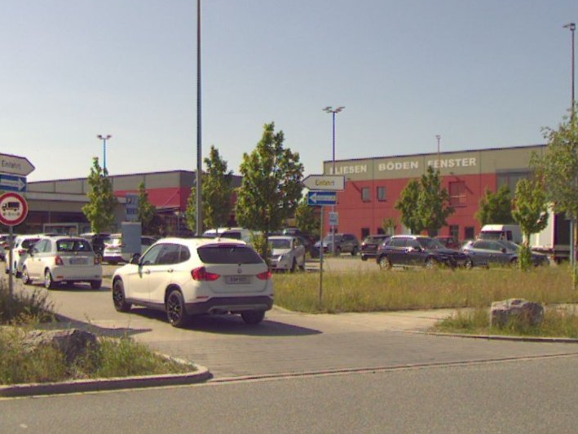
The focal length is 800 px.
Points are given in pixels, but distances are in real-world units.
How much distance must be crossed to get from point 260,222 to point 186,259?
39.4ft

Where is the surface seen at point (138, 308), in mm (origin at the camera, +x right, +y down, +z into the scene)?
(-3093, 1805, 16171)

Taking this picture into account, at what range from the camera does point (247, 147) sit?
1012 inches

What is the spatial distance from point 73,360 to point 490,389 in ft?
15.1

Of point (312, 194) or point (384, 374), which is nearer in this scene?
point (384, 374)

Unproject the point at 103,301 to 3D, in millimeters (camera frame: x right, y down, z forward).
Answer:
(-4123, 1792, 17421)

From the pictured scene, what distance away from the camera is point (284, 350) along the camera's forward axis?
445 inches

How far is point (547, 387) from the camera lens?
29.1ft

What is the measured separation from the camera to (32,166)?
48.2ft

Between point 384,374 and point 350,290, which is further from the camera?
point 350,290

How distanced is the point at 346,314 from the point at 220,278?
10.6ft

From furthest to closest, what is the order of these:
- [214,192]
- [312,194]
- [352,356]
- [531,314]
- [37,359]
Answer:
[214,192] → [312,194] → [531,314] → [352,356] → [37,359]

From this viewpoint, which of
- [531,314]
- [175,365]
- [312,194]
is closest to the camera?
[175,365]

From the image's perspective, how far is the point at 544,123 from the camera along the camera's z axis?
26146 mm

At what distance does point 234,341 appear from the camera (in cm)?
1191

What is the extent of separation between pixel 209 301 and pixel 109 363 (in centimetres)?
467

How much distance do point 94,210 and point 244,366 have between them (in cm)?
3862

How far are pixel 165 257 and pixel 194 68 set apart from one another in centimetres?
1131

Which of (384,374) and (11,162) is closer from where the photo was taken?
(384,374)

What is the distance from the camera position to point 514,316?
48.4ft

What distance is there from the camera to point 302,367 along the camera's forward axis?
33.0ft

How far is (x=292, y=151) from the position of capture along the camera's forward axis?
2629 cm

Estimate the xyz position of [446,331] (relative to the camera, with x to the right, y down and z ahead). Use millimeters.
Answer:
(2593, 1859, 13883)
